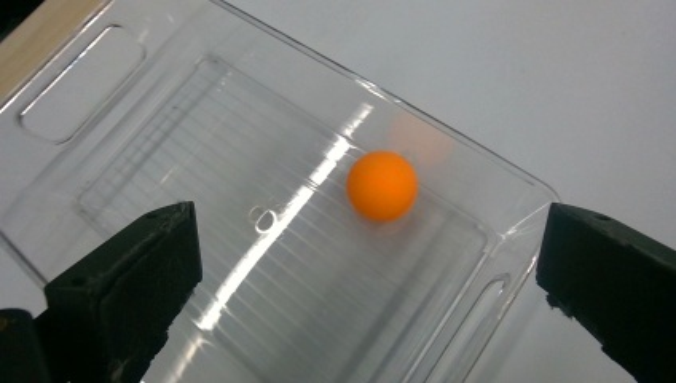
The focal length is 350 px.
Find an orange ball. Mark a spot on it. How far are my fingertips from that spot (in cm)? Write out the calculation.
Where the fingertips would meet: at (367, 214), depth ≈ 11.4 cm
Orange ball: at (381, 177), depth ≈ 18.7 cm
Forward = object depth - fingertip depth = 18.7 - 11.4 = 7.3 cm
Right of the fingertips ≈ 1.4 cm
Down from the fingertips ≈ -1.5 cm
Total distance = sqrt(forward^2 + right^2 + down^2) = sqrt(7.3^2 + 1.4^2 + (-1.5)^2) = 7.6 cm
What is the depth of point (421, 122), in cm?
23.9
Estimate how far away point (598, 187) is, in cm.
21.2
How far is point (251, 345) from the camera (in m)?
0.21
